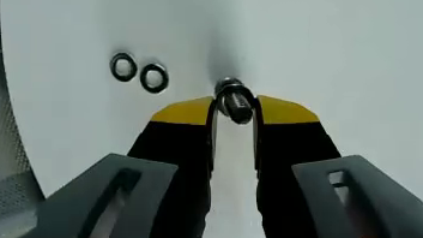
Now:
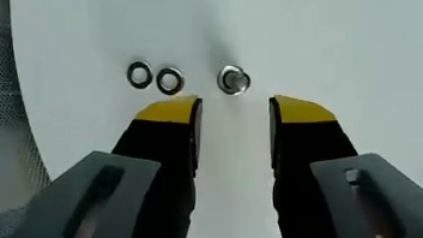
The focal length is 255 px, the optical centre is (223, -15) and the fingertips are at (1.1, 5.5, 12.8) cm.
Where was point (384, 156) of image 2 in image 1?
[367, 159]
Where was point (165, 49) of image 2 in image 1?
[154, 45]
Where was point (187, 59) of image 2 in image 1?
[176, 58]
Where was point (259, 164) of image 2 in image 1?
[241, 165]
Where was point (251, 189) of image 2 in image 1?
[231, 189]
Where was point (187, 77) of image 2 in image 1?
[174, 76]
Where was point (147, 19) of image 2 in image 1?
[139, 10]
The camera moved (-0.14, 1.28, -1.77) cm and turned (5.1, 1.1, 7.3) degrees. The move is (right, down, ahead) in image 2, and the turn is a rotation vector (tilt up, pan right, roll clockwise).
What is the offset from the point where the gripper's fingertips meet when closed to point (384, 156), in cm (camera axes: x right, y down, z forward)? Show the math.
Same point in image 1: (367, 159)
Lens distortion: too large to triangulate
Estimated depth: about 14.6 cm
Right of the camera: about 13.6 cm
Down from the camera: about 14.4 cm
Offset = (right, down, depth) - fingertips = (13.6, 14.4, 14.6) - (1.1, 5.5, 12.8) = (12.5, 8.9, 1.8) cm
Between the fingers? no
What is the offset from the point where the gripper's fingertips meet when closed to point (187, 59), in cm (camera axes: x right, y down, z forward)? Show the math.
Same point in image 1: (176, 58)
Lens distortion: small
Without the rotation = (176, 58) rotated by (-5.1, -1.1, -7.3) degrees = (181, 89)
Shift in y = 89 - 59 = 30 px
Pixels from centre = 89 - (-15) = 104 px
Depth = (focal length * move down - pixels from centre * move ahead) / shift = (255 * 1.28 - 104 * (-1.77)) / 30 = (326.4 - (-184.08)) / 30 = 510.48 / 30 = 17.0 cm
Right of the camera: about -2.5 cm
Down from the camera: about 5.1 cm
Offset = (right, down, depth) - fingertips = (-2.5, 5.1, 17.0) - (1.1, 5.5, 12.8) = (-3.6, -0.4, 4.2) cm
Between the fingers? no
